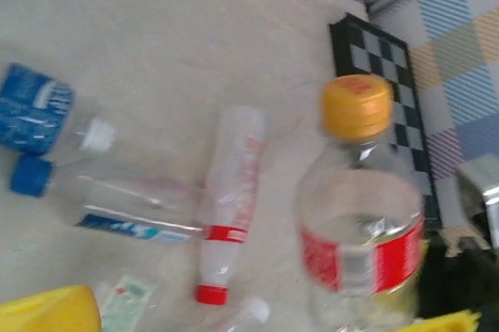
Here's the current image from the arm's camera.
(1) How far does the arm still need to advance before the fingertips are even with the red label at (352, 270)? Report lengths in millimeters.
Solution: About 77 mm.
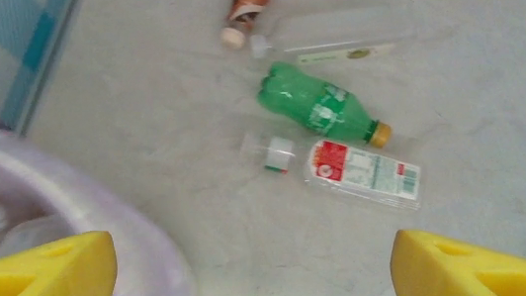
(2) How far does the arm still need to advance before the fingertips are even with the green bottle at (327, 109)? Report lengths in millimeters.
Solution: About 324 mm.
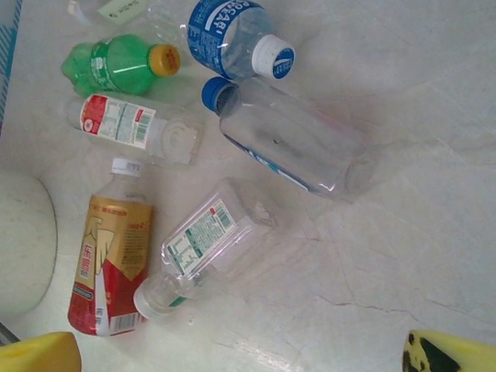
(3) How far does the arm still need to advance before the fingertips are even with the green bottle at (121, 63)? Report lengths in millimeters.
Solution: About 333 mm.
